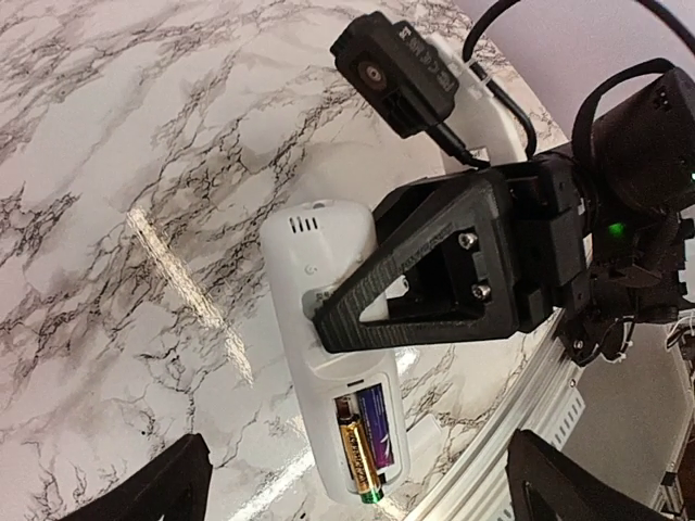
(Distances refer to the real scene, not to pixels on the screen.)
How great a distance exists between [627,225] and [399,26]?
17.5cm

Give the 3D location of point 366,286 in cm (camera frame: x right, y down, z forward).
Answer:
(0.4, 0.6, 12.7)

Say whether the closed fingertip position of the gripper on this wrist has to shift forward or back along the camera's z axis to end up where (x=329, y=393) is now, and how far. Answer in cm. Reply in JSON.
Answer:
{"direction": "forward", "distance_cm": 4.5}

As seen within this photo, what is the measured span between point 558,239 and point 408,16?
422mm

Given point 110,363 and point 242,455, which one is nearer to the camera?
point 110,363

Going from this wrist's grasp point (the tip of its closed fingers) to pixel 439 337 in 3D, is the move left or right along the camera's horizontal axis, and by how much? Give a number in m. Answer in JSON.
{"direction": "right", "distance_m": 0.031}

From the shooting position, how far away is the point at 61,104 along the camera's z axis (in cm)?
22.9

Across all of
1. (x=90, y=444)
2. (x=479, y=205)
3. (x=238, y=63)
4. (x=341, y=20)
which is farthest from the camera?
(x=341, y=20)

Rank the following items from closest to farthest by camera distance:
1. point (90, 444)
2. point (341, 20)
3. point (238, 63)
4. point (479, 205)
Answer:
point (479, 205) → point (90, 444) → point (238, 63) → point (341, 20)

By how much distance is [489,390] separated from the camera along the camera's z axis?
0.328 metres

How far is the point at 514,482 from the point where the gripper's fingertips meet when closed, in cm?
4.5

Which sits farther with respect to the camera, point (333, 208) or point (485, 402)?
point (485, 402)

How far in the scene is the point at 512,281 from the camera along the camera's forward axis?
0.439ft

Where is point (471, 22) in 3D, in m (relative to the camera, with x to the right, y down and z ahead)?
(0.177, -0.371, 0.449)

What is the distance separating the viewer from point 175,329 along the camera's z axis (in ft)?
0.789

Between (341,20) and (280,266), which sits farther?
(341,20)

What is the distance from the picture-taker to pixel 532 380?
1.152ft

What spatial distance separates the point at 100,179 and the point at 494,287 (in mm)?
284

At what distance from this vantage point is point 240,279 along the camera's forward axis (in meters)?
0.265

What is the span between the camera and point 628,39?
336mm

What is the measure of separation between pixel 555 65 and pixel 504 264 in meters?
0.499

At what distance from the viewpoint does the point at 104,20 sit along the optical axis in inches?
9.96

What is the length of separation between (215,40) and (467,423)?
1.442ft

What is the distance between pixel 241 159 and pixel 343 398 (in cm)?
21.9

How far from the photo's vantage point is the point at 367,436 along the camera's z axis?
14.6 centimetres

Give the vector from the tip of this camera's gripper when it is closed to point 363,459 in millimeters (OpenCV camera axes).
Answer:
(3, 30, 51)

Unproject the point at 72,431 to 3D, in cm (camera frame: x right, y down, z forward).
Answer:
(-20.5, 11.9, 19.4)
